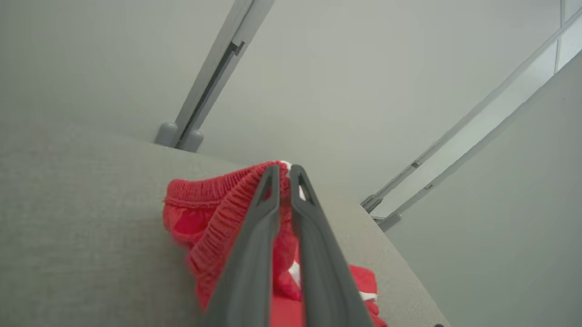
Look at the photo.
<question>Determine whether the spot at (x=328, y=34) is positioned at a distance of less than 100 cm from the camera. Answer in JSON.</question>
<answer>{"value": true}</answer>
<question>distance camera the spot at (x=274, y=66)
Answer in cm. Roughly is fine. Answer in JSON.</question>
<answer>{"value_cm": 55}</answer>
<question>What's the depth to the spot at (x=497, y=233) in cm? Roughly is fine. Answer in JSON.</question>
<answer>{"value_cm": 81}</answer>
